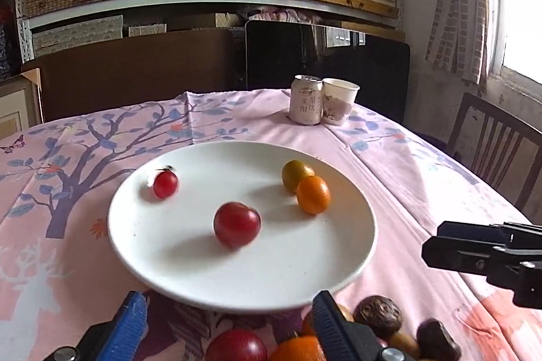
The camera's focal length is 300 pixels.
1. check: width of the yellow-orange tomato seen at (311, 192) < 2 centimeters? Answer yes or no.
no
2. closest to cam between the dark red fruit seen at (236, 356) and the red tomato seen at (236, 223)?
the dark red fruit
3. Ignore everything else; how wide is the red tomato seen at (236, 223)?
approx. 4.0 centimeters
